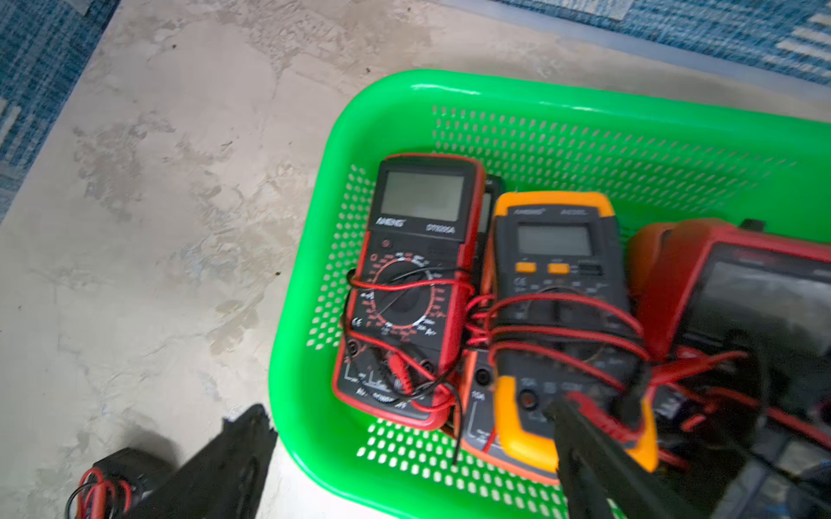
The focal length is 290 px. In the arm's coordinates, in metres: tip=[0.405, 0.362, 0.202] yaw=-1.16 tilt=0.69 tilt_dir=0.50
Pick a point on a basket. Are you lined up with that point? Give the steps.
Basket: pixel (679, 161)
Where the gripper would land if it went straight down: (422, 377)
Error right in the image ~ 0.189 m
Error up in the image ~ 0.141 m
Image right, in the arm's axes = (cos(yaw), sin(yaw)) = (cos(-1.16), sin(-1.16)) = (0.399, -0.917)
Image up, in the arm's axes = (-sin(yaw), cos(yaw)) = (0.917, 0.399)
Move = error right * image right + error up * image up = 0.189 * (0.399, -0.917) + 0.141 * (0.917, 0.399) = (0.205, -0.117) m
Goal = tip + move = (0.405, 0.362) + (0.205, -0.117) = (0.610, 0.245) m
Distance to move = sqrt(0.205**2 + (-0.117)**2) = 0.236 m
Lined up (within 0.02 m)? 0.236 >= 0.02, so no
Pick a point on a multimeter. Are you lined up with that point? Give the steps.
Multimeter: pixel (405, 323)
Where the gripper would land if it went straight down: (422, 377)
Error right in the image ~ -0.012 m
Error up in the image ~ 0.033 m
Image right, in the arm's axes = (cos(yaw), sin(yaw)) = (cos(-1.16), sin(-1.16)) = (0.399, -0.917)
Image up, in the arm's axes = (-sin(yaw), cos(yaw)) = (0.917, 0.399)
Move = error right * image right + error up * image up = -0.012 * (0.399, -0.917) + 0.033 * (0.917, 0.399) = (0.025, 0.024) m
Goal = tip + move = (0.405, 0.362) + (0.025, 0.024) = (0.430, 0.386) m
Distance to move = sqrt(0.025**2 + 0.024**2) = 0.035 m
Lined up (within 0.02 m)? 0.035 >= 0.02, so no
